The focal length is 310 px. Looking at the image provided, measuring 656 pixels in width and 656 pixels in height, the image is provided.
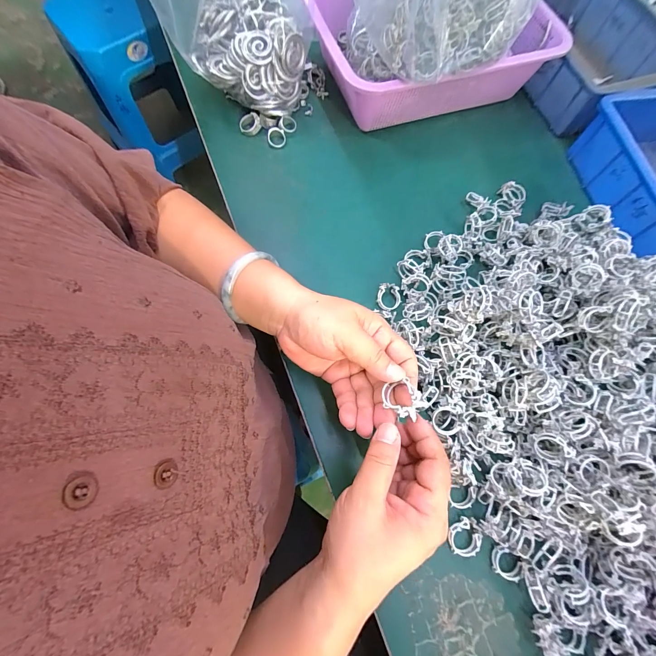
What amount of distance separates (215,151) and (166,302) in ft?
1.02

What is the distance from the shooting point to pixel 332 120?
43.7 cm

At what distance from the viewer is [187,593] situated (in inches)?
6.09

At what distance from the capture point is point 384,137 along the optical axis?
42.9 cm

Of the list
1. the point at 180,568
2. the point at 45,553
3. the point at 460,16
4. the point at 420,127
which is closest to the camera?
the point at 45,553

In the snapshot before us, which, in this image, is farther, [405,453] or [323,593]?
[405,453]

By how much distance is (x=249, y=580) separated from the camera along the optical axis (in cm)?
19.2

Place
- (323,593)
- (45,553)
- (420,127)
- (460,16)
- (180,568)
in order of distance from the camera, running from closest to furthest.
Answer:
1. (45,553)
2. (180,568)
3. (323,593)
4. (460,16)
5. (420,127)

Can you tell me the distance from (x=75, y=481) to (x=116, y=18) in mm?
1235

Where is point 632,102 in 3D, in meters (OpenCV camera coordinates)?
(0.367, -0.272, 0.374)

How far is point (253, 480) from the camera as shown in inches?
8.79

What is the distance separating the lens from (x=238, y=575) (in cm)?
18.3

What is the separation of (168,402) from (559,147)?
1.915 feet

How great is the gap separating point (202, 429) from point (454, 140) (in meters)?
0.48

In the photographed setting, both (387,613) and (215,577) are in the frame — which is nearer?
(215,577)

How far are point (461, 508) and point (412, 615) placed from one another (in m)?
0.09

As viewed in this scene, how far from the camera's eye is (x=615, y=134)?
0.36 m

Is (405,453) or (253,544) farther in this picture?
(405,453)

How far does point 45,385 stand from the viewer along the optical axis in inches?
5.33

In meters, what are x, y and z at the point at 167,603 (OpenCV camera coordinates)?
(-0.076, 0.131, 0.147)

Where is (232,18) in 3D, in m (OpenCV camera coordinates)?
(-0.122, -0.397, 0.398)

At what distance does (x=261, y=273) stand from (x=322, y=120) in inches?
11.97

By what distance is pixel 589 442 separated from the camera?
0.854ft
